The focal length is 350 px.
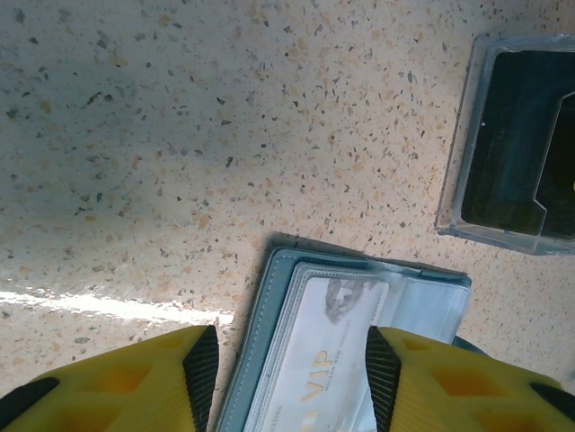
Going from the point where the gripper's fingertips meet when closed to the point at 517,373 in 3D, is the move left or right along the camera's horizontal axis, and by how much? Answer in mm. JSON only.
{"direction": "right", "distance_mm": 42}

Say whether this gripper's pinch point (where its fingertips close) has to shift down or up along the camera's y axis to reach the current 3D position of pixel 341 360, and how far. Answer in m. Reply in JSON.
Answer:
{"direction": "down", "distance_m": 0.038}

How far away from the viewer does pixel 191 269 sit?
0.14 m

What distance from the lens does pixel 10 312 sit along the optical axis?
11.0cm

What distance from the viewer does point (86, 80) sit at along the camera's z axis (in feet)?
0.34

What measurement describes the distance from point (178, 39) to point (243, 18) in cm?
2.5

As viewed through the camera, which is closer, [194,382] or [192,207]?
[194,382]

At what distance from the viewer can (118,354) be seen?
72 mm

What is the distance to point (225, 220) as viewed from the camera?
13.8 cm

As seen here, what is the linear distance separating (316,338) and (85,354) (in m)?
0.09

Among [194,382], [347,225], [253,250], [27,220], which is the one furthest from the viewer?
[347,225]

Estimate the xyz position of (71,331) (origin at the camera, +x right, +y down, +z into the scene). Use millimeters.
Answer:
(-75, 40, 120)

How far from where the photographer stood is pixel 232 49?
0.12m

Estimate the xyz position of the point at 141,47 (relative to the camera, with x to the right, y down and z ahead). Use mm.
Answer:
(-46, -53, 109)

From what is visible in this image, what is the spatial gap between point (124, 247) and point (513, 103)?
0.636ft

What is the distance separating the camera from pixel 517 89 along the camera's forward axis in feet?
0.58

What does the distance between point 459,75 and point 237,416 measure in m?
0.20

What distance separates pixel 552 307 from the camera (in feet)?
1.03

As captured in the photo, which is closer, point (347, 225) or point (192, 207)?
point (192, 207)

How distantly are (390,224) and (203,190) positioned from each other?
102mm

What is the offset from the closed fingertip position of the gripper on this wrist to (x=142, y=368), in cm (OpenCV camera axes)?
(-3.0, -0.4, -2.5)

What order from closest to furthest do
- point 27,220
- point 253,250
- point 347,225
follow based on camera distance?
point 27,220, point 253,250, point 347,225

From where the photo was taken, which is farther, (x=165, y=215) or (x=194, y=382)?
(x=165, y=215)

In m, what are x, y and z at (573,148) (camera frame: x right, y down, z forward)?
(0.134, -0.031, 0.162)

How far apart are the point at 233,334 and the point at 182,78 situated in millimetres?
105

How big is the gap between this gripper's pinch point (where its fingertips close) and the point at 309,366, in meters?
0.08

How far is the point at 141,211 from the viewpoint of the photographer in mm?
121
